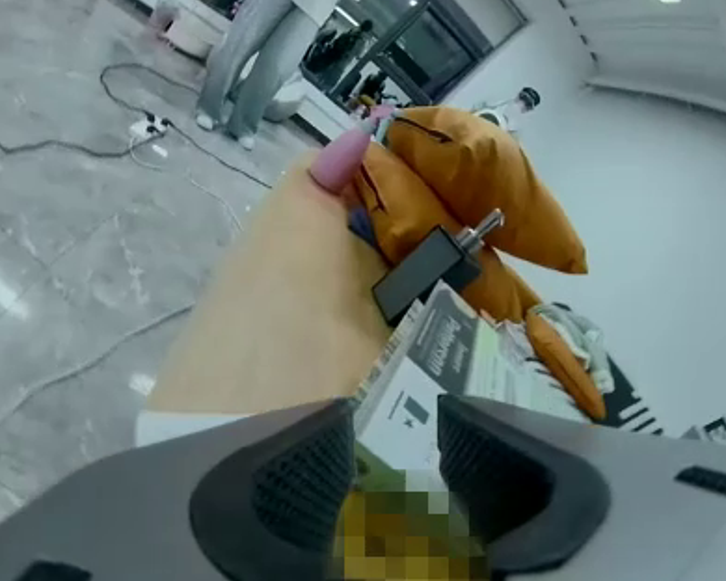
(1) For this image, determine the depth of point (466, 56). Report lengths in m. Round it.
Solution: about 2.4 meters
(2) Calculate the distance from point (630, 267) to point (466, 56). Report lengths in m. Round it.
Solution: about 2.7 meters
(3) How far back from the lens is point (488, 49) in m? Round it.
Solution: about 2.3 meters
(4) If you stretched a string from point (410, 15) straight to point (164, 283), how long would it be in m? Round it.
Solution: about 3.3 meters
